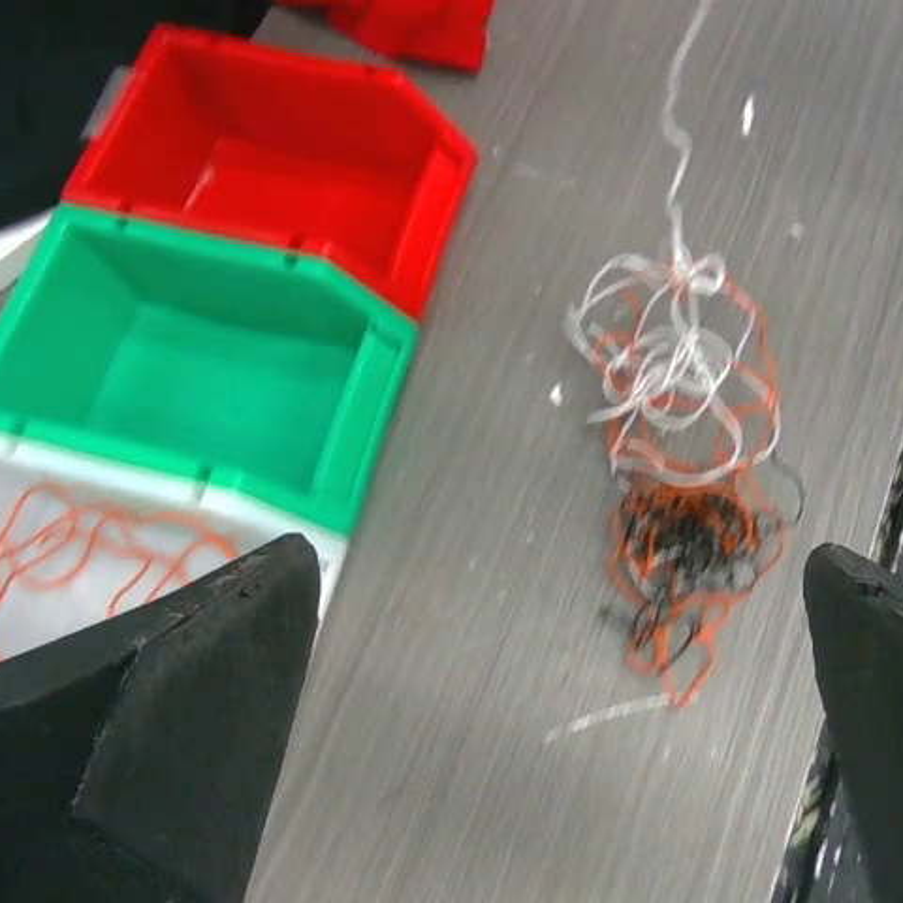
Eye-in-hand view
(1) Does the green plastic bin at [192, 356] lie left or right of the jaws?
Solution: left
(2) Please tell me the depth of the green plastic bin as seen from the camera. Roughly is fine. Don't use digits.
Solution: forty-six centimetres
